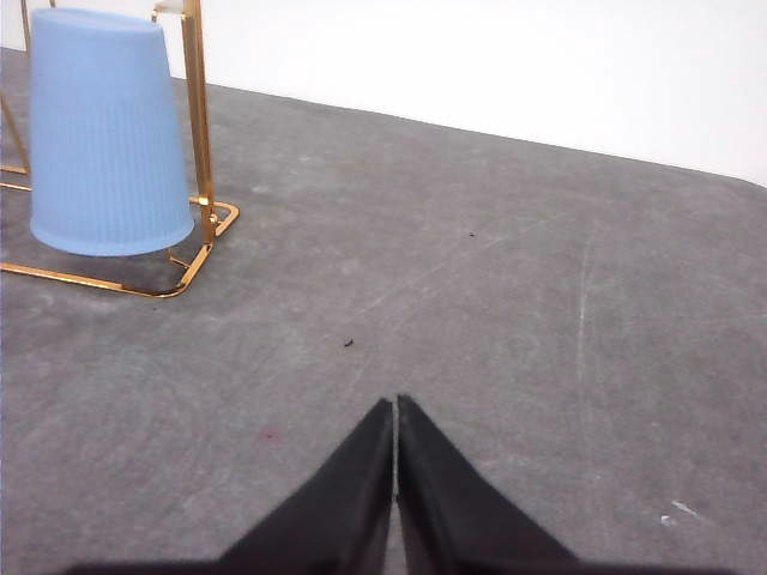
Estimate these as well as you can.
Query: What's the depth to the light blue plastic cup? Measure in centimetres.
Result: 26.0
